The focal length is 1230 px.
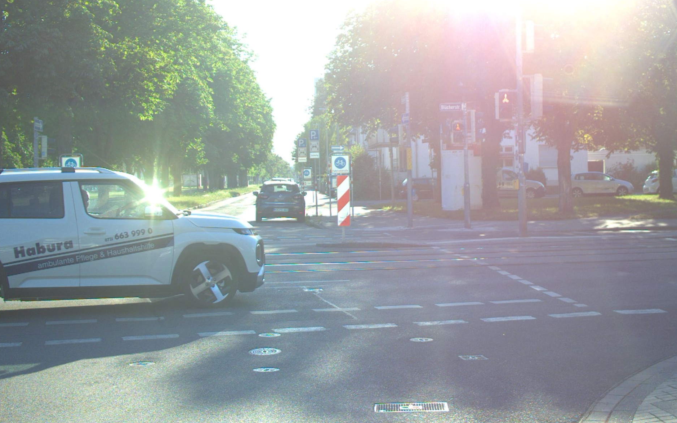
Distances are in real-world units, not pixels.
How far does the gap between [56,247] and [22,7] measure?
96.7 feet

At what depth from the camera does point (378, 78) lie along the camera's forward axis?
44243mm

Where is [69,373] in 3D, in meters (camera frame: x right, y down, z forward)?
(-2.14, 1.28, 9.83)

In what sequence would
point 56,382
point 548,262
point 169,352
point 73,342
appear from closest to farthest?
1. point 56,382
2. point 169,352
3. point 73,342
4. point 548,262

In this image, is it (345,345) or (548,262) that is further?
(548,262)

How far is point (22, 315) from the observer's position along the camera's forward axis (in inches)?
531

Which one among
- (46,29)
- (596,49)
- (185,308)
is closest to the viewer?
(185,308)

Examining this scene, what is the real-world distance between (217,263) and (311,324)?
1875 millimetres

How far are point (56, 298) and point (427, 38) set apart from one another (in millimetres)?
25761

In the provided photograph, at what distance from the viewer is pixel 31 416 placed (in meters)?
8.09

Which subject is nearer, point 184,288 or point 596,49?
point 184,288

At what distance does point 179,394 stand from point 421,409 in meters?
1.79

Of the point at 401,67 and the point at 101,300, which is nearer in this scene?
the point at 101,300

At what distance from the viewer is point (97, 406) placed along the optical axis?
328 inches

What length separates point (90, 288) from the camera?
1330 cm

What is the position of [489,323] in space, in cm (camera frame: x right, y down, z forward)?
(149, 110, 1220)

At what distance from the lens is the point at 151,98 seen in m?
54.9

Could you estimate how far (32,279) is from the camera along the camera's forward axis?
43.3 feet

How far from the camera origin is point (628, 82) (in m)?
35.0

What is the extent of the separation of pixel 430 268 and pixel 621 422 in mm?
10272

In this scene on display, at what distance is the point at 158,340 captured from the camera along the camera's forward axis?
1150 cm

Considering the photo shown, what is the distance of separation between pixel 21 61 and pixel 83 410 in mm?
28804

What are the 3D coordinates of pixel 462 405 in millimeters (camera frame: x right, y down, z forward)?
(832, 1287, 8256)
